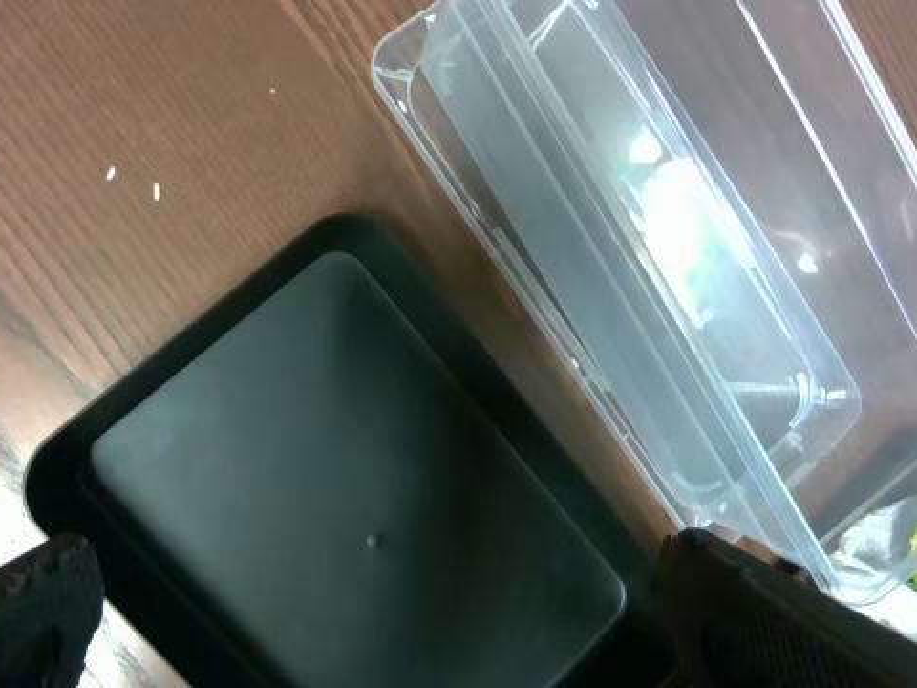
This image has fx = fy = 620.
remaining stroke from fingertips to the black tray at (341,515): 0.164 meters
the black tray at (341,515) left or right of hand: left
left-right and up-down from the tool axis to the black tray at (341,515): left 0.017 meters and down 0.135 meters
